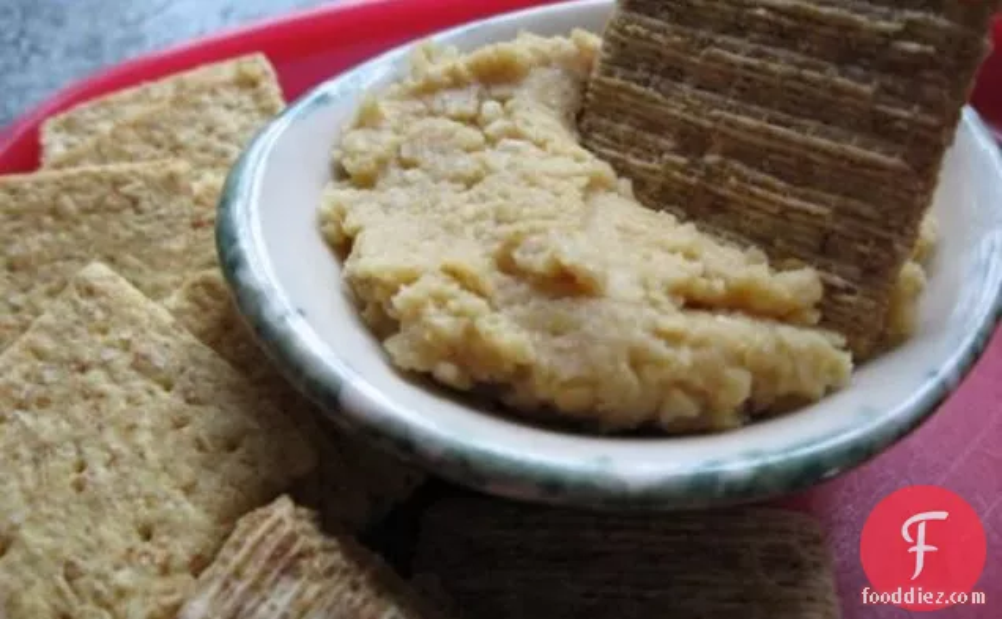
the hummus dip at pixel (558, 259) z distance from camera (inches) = 8.6
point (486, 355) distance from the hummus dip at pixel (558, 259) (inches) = 0.5
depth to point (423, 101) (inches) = 9.8
